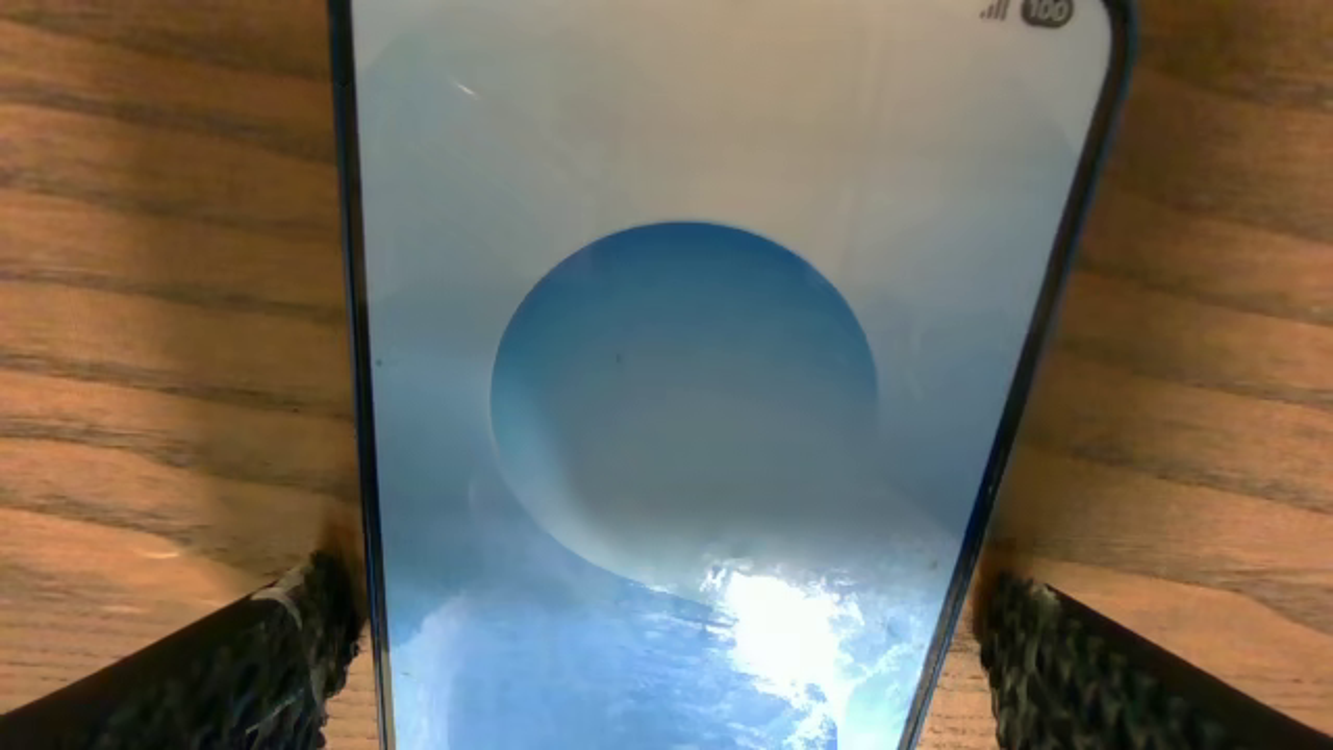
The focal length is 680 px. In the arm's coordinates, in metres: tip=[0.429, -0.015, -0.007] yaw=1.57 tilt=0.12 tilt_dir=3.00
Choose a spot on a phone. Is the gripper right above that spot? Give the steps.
Phone: at (715, 207)
Spot straight below the gripper: (665, 614)
Error right in the image ≈ 0.004 m
Error up in the image ≈ 0.057 m
Image right, in the arm's axes = (cos(yaw), sin(yaw)) = (cos(1.57), sin(1.57)) = (0.001, 1.000)
Image up, in the arm's axes = (-sin(yaw), cos(yaw)) = (-1.000, 0.001)
Move = error right × image right + error up × image up = 0.004 × (0.001, 1.000) + 0.057 × (-1.000, 0.001) = (-0.057, 0.004) m
New position = tip + move = (0.429, -0.015) + (-0.057, 0.004) = (0.372, -0.011) m
Distance to move = √((-0.057)² + 0.004²) = 0.057 m
Lined up (within 0.02 m)? 0.057 ≥ 0.02, so no
